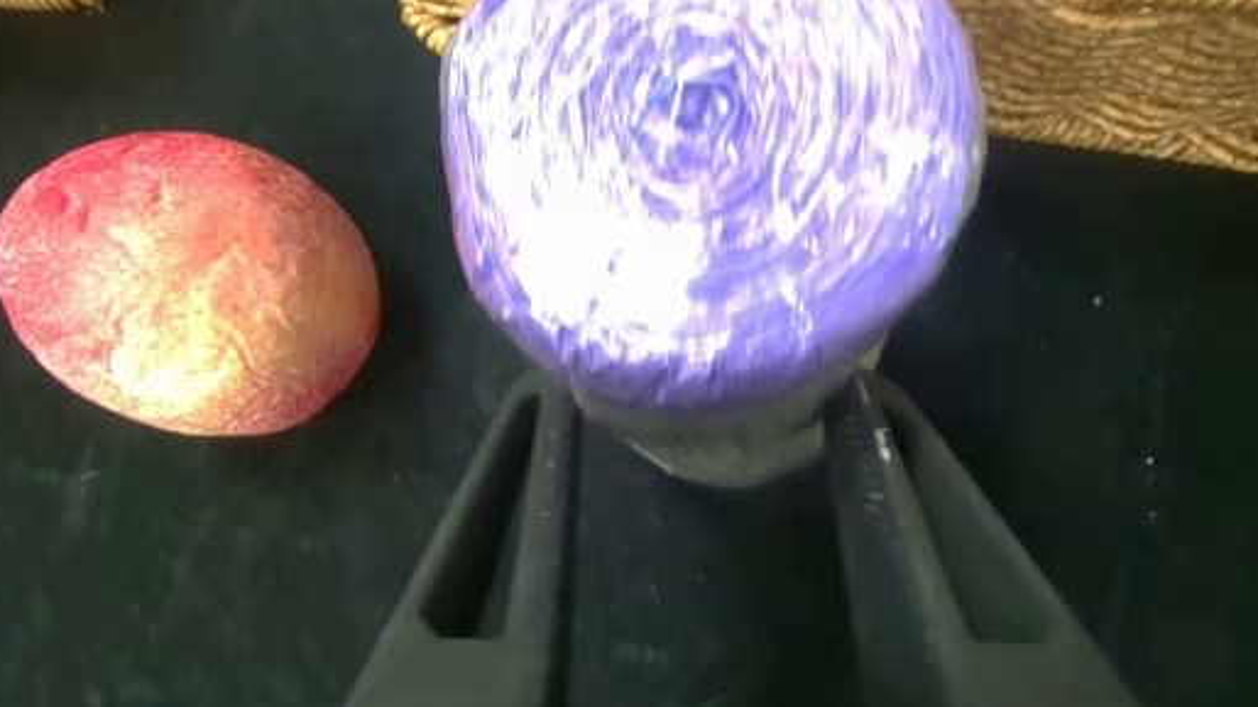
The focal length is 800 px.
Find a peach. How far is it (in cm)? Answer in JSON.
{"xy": [184, 270], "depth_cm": 15.3}
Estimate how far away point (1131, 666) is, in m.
0.182
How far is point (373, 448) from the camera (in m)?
0.209
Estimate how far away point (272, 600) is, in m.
0.210
